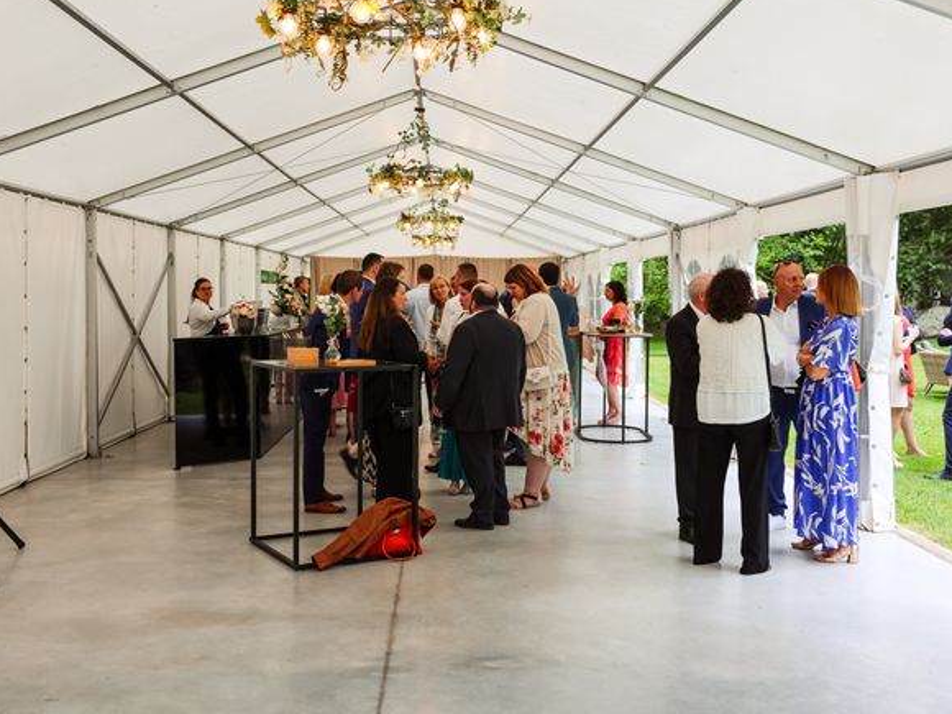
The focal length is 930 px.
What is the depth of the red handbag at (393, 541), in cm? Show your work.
Edge pixels: (370, 552), (421, 545)
Physical span: about 28.1 cm
Span in the image = sqrt((421 - 370)^2 + (552 - 545)^2) = 51 px
Depth = focal length * physical span / span in the image = 930 * 28.1 / 51 = 512.4 cm
